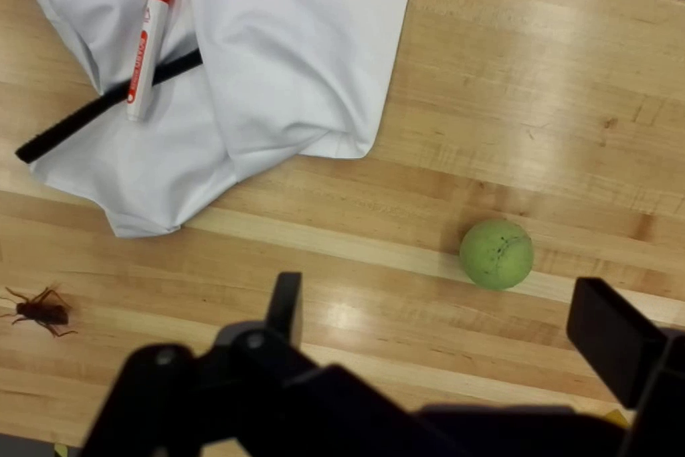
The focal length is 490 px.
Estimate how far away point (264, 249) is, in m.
0.491
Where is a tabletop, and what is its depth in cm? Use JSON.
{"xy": [591, 134], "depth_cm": 44.6}
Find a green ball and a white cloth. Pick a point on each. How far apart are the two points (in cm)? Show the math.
Green ball: at (497, 254), depth: about 42.6 cm
White cloth: at (296, 80), depth: about 40.8 cm
Offset across the image: about 22.6 cm
Depth offset = 42.6 - 40.8 = 1.8 cm
Straight-line distance = sqrt(offset across the image^2 + depth offset^2) = sqrt(22.6^2 + 1.8^2) = 22.7 cm
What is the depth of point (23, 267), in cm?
49.6
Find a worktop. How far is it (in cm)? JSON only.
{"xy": [591, 167], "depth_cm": 45.6}
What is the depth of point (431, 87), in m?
0.436
